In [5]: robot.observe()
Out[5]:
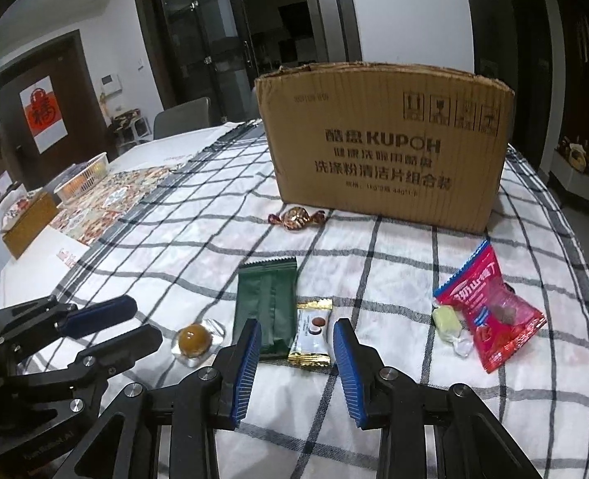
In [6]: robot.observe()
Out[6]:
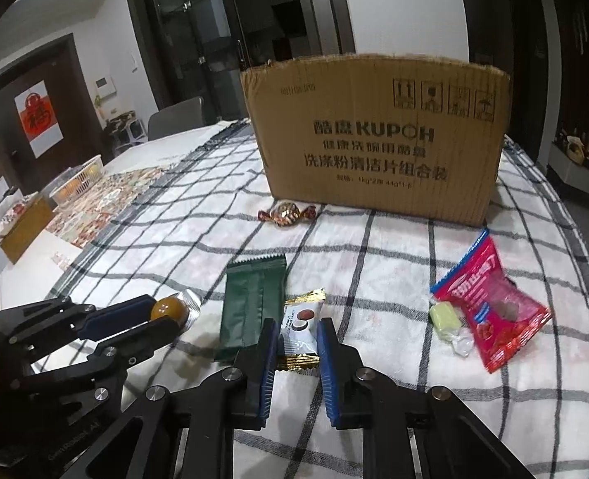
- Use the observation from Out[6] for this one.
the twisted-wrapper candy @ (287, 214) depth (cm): 25
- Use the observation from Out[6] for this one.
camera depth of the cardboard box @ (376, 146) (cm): 20
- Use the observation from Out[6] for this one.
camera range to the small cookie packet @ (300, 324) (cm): 13
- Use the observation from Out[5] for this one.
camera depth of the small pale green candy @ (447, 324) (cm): 15
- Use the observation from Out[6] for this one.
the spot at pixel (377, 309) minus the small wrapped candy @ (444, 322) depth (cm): 3
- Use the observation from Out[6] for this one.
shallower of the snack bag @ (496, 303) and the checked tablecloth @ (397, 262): snack bag
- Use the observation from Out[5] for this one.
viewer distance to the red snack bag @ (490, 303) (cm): 13
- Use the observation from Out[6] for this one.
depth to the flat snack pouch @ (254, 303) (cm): 18
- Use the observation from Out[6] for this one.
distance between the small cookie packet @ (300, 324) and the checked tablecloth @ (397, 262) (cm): 11
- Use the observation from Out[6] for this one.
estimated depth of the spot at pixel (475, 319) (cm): 13
